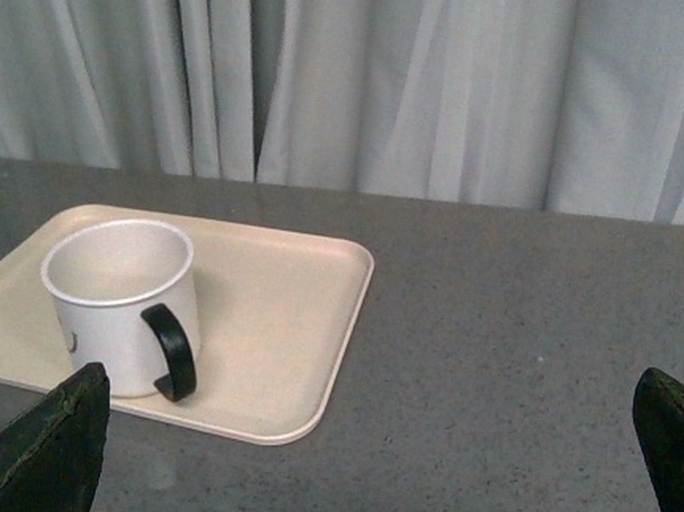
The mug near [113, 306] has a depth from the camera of 14.6 inches.
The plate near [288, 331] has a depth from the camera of 18.8 inches.
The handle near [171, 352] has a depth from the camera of 14.4 inches.
